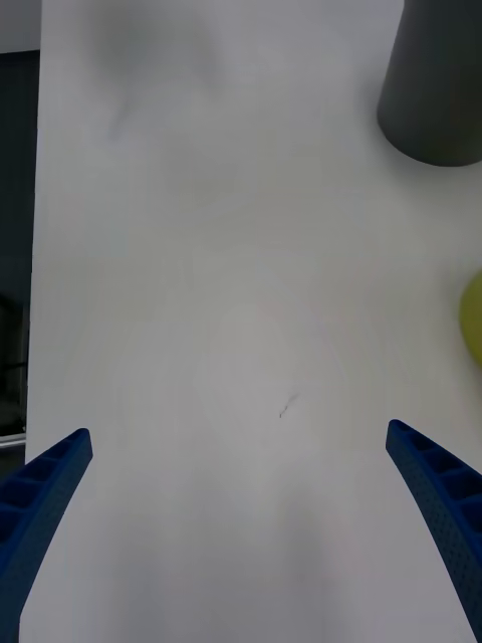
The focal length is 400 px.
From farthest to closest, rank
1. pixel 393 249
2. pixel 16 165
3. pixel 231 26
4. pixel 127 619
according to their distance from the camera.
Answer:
pixel 16 165 > pixel 231 26 > pixel 393 249 > pixel 127 619

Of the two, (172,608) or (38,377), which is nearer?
(172,608)

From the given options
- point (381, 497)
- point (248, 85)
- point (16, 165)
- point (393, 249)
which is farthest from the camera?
point (16, 165)

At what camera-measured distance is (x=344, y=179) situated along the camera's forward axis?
0.461m

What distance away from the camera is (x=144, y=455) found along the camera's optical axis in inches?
13.37

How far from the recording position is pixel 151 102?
50.0cm

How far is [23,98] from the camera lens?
1630 mm

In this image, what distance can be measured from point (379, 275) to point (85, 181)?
0.344m

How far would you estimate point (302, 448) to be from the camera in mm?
345

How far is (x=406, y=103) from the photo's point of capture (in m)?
0.432

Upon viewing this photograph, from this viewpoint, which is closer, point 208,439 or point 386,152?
point 208,439

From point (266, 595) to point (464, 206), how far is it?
445mm

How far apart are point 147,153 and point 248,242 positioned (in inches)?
6.80

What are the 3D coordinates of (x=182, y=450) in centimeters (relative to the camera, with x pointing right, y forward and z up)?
(-4.7, 34.2, -10.9)

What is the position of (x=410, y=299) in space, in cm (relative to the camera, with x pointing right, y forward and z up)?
(17.8, 40.3, 2.5)

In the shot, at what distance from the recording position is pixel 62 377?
0.364 m

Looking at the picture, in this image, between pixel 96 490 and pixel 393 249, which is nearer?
pixel 96 490

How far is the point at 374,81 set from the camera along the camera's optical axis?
525mm

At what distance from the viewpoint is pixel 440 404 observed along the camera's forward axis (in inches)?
14.30

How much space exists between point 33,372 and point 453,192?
1.619ft

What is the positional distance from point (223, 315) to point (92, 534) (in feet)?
0.720

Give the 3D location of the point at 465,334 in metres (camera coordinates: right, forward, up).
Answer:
(0.224, 0.384, -0.010)

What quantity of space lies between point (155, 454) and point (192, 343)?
10.6 centimetres
